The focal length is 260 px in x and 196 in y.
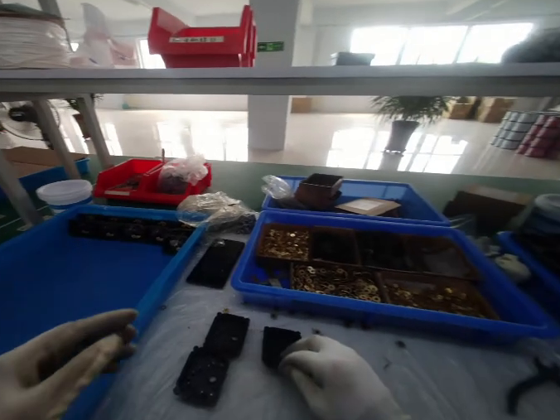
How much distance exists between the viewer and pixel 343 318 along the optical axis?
18.06 inches

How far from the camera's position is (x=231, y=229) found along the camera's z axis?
0.659 meters

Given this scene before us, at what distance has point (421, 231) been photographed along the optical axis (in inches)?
25.39

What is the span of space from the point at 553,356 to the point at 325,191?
54.3 cm

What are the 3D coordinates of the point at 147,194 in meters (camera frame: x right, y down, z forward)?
(-0.405, -0.065, 0.739)

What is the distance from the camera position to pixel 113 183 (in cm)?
80.6

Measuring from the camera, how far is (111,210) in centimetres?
62.7

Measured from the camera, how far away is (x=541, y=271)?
52.6 centimetres

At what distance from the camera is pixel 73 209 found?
613 mm

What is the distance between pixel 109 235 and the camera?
0.608 meters

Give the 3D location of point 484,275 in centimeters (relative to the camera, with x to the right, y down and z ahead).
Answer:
(35.3, 14.8, 52.5)

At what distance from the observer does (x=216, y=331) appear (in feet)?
1.305

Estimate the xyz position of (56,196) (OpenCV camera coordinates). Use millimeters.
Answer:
(-614, -47, 633)
